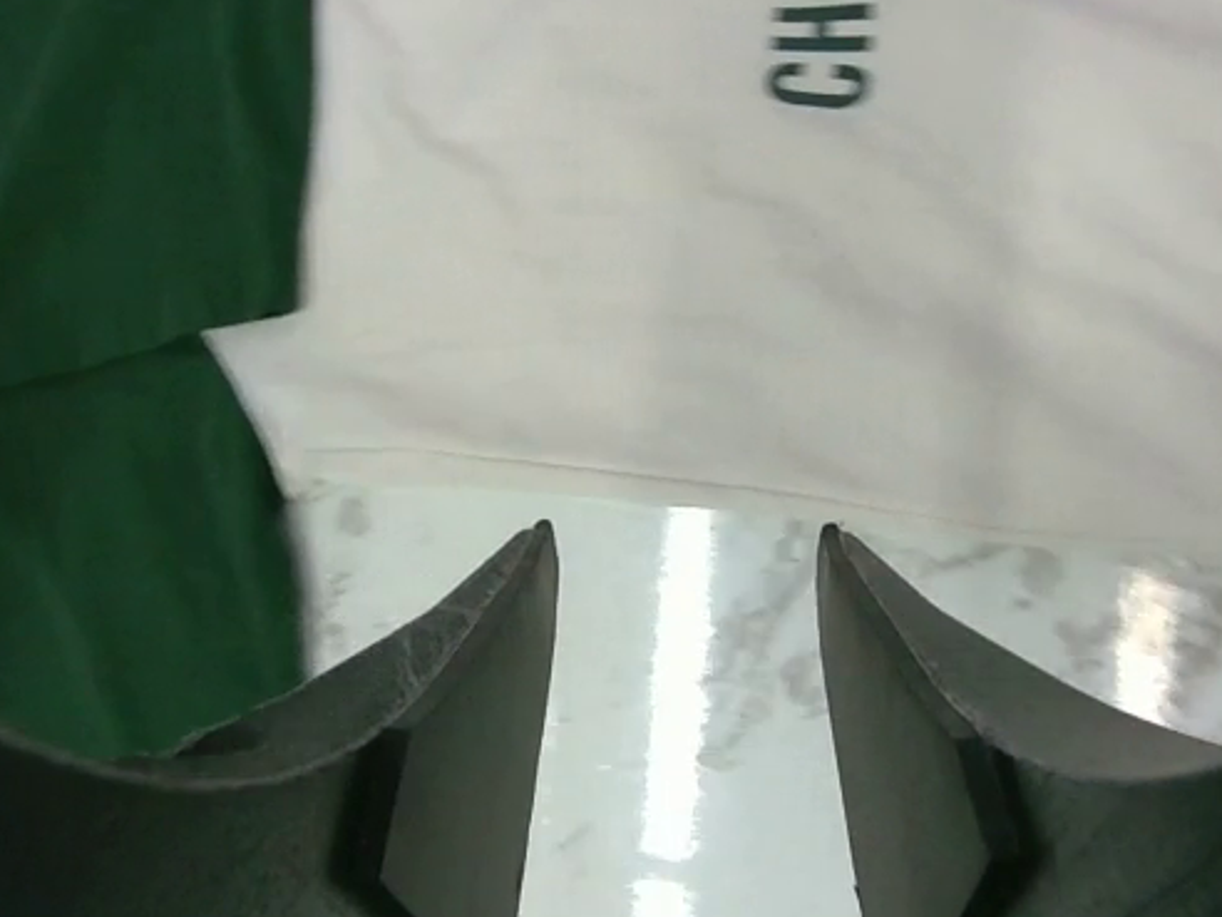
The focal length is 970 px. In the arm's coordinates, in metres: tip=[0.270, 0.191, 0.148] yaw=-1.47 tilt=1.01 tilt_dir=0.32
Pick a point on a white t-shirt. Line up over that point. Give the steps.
White t-shirt: pixel (1017, 180)
Going straight down, the gripper lands at: (841, 542)
Offset right in the picture ≈ 0.051 m
Offset up in the picture ≈ 0.100 m
Picture right, in the arm's axes = (cos(yaw), sin(yaw)) = (cos(-1.47), sin(-1.47)) = (0.101, -0.995)
Picture up, in the arm's axes = (-sin(yaw), cos(yaw)) = (0.995, 0.101)
Move = offset right * picture right + offset up * picture up = 0.051 * (0.101, -0.995) + 0.100 * (0.995, 0.101) = (0.105, -0.041) m
New position = tip + move = (0.270, 0.191) + (0.105, -0.041) = (0.375, 0.150) m
Length of the move = sqrt(0.105^2 + (-0.041)^2) = 0.113 m
Lined up before the move (within 0.02 m)? 0.113 >= 0.02, so no
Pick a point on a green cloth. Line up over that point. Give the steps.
Green cloth: pixel (113, 26)
Going straight down, the gripper lands at: (841, 542)
Offset right in the picture ≈ -0.275 m
Offset up in the picture ≈ 0.197 m
Picture right, in the arm's axes = (cos(yaw), sin(yaw)) = (cos(-1.47), sin(-1.47)) = (0.101, -0.995)
Picture up, in the arm's axes = (-sin(yaw), cos(yaw)) = (0.995, 0.101)
Move = offset right * picture right + offset up * picture up = -0.275 * (0.101, -0.995) + 0.197 * (0.995, 0.101) = (0.168, 0.294) m
New position = tip + move = (0.270, 0.191) + (0.168, 0.294) = (0.438, 0.485) m
Length of the move = sqrt(0.168^2 + 0.294^2) = 0.339 m
Lined up before the move (within 0.02 m)? 0.339 >= 0.02, so no
